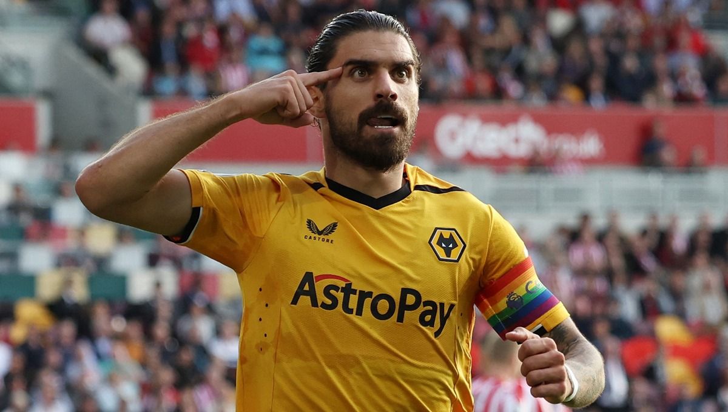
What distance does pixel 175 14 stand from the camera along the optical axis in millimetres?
18703

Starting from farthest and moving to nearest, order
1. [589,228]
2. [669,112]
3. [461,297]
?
[669,112], [589,228], [461,297]

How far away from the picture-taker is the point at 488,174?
18172 millimetres

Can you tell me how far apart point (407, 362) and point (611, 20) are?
19581 mm

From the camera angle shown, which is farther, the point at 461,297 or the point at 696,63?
the point at 696,63

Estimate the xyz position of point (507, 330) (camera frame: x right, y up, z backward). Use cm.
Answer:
(45, -39, -388)

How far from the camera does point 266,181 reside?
152 inches

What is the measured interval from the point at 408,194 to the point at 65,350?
8.56 meters

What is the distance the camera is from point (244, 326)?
3.79m

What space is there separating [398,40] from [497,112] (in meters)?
16.0

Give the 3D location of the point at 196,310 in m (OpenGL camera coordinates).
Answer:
(-1.74, -1.08, -12.88)

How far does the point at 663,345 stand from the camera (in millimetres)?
15086

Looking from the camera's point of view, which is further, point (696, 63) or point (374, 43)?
point (696, 63)

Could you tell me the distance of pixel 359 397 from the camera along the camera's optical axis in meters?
3.58

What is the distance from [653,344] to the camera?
14844mm

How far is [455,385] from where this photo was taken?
3.74 m

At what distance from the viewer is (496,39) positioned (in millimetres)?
21016

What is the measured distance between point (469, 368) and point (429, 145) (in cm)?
1539

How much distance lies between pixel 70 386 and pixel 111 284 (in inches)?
109

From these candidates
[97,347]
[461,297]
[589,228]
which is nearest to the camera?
[461,297]

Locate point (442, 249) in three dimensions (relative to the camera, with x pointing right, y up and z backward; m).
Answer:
(0.24, -0.13, -3.74)

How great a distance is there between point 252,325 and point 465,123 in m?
16.0

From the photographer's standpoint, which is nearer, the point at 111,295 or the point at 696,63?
the point at 111,295
